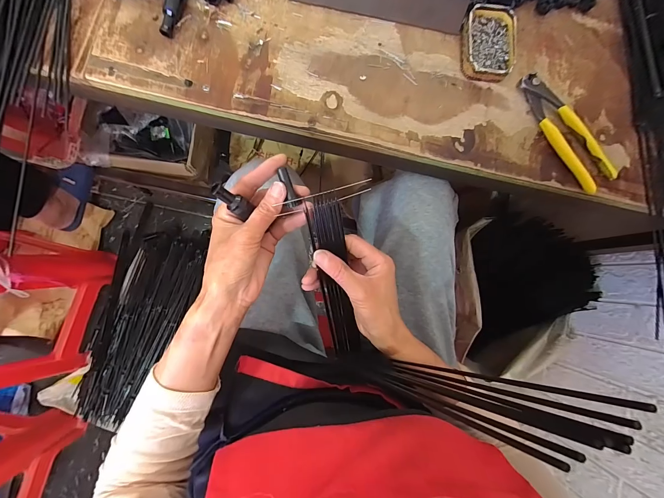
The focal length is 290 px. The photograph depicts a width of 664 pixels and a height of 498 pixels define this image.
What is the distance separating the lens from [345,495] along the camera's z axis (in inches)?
7.76

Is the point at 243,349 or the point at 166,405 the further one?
the point at 243,349

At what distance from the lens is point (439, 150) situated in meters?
0.354

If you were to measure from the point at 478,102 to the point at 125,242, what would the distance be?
1093mm

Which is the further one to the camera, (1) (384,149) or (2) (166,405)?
(1) (384,149)

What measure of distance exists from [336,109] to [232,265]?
224 millimetres

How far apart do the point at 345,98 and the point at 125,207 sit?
3.223 feet

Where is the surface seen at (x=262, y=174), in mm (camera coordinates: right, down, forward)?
(-67, -71, 280)

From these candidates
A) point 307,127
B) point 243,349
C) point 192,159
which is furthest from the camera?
point 192,159

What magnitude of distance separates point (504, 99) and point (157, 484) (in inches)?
23.03

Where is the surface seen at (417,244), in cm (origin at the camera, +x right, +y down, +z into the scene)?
(11.7, -0.6, 40.3)

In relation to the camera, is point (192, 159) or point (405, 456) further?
point (192, 159)

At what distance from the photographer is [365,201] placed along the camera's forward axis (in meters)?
0.480

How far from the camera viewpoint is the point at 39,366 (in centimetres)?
80.3

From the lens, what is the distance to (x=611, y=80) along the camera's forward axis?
1.240ft

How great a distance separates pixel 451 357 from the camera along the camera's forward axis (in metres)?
0.448

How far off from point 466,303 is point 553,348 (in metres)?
0.204

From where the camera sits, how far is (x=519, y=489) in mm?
202

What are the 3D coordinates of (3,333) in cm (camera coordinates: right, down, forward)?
(-102.7, 26.4, 91.5)

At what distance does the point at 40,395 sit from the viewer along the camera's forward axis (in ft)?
2.957

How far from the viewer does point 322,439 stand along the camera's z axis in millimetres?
243

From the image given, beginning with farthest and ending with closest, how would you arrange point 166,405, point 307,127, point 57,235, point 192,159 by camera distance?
point 57,235, point 192,159, point 307,127, point 166,405

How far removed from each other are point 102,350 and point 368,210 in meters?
0.937
